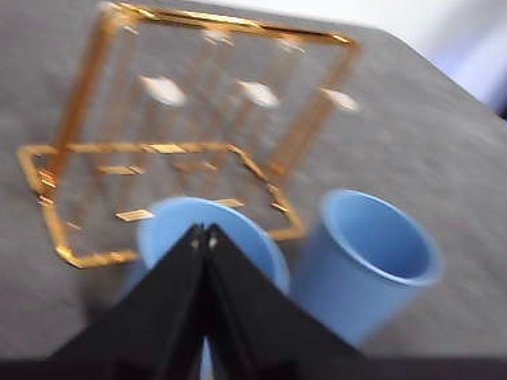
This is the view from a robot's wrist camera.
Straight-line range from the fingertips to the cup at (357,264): 0.26 meters.
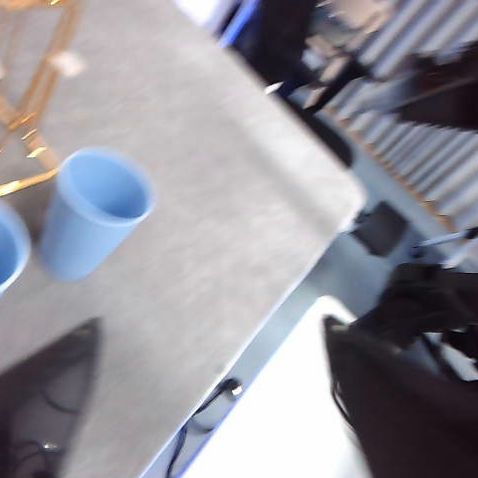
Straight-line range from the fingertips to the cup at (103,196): 0.32 meters.
